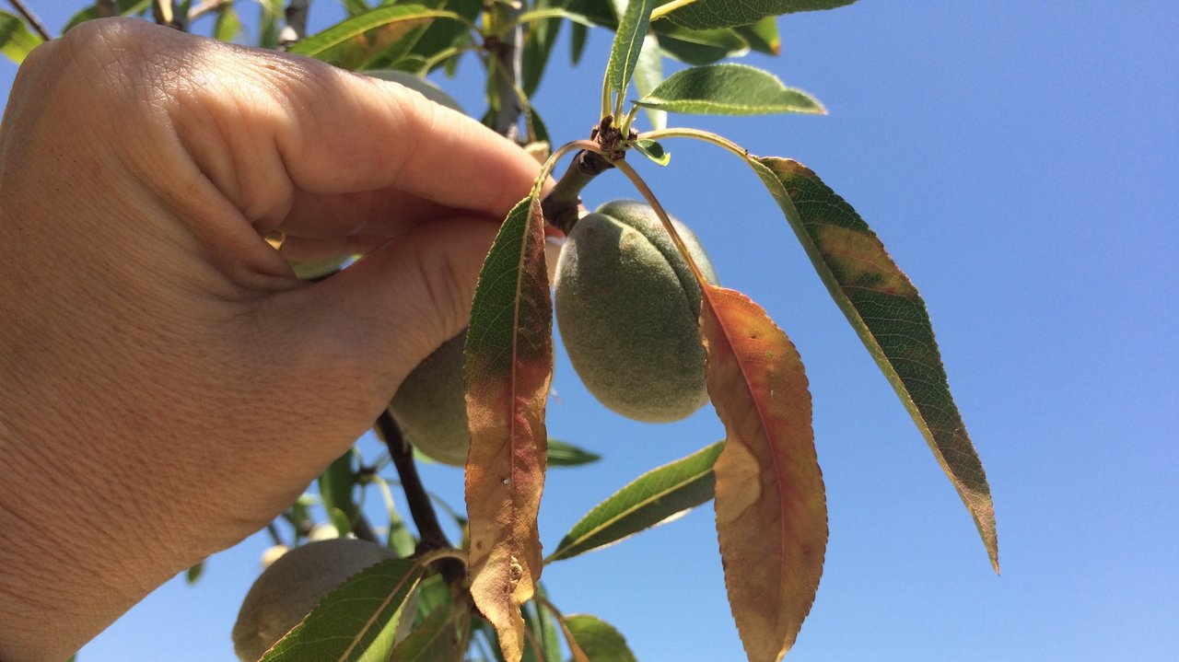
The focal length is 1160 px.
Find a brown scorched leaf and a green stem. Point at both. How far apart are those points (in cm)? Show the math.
Brown scorched leaf: at (883, 323), depth ≈ 15.9 cm
Green stem: at (661, 217), depth ≈ 17.8 cm
Difference in the image plane ≈ 3.4 cm
Depth difference = 17.8 − 15.9 = 1.9 cm
Total distance = √(difference in the image plane² + depth difference²) = √(3.4² + 1.9²) = 3.9 cm
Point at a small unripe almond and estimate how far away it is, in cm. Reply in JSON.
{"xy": [632, 311], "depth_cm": 19.1}
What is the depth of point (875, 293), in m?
0.160
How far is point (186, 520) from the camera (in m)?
0.178
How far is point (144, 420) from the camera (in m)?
0.170
